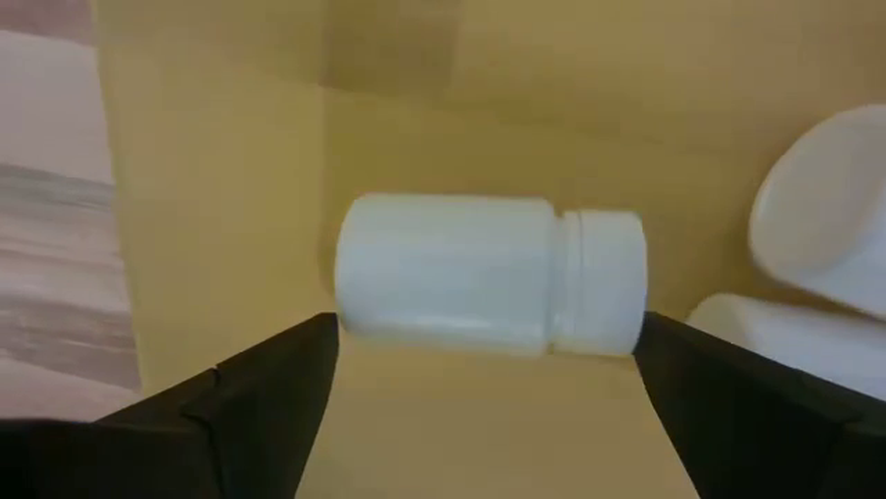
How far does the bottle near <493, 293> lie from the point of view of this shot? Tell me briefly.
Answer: Somewhere near 7.9 cm.
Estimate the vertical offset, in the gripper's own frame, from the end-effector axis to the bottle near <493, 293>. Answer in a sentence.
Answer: The bottle near <493, 293> is 2.1 cm up.
